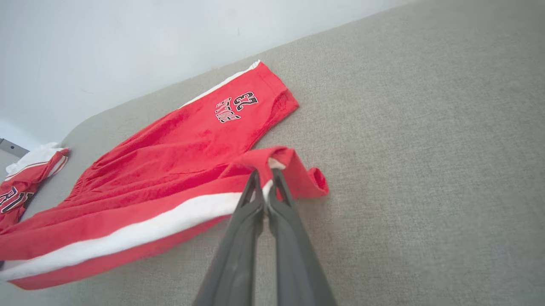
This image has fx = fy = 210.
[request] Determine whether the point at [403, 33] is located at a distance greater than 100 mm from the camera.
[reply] Yep.
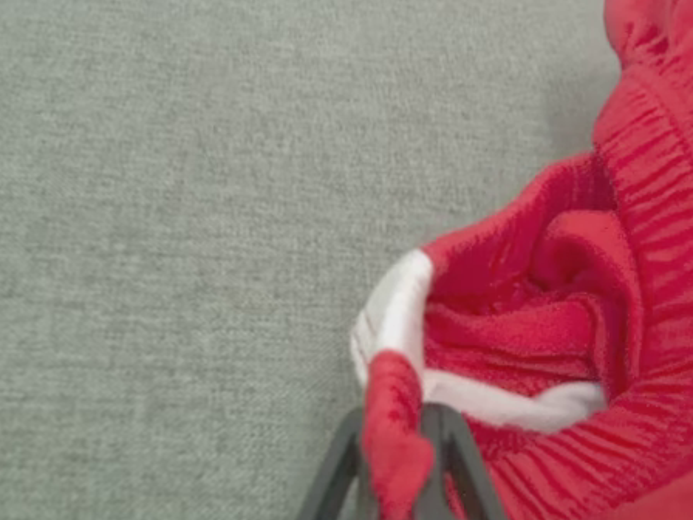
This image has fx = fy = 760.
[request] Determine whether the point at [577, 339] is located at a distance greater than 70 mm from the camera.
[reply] Yep.
